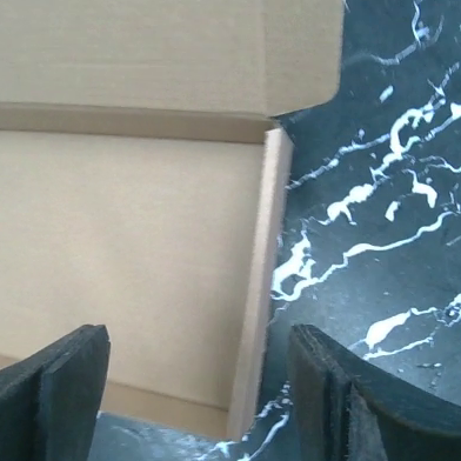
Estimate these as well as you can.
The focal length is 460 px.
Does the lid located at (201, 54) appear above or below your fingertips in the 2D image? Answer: Above
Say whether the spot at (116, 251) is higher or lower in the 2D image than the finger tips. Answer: Higher
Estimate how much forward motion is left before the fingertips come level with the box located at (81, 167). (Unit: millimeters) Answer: 129mm
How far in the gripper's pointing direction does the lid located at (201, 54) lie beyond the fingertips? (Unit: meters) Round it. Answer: 0.09m
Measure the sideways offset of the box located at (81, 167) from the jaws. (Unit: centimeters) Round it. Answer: Left 7cm
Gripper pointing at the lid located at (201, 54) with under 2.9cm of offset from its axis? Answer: No
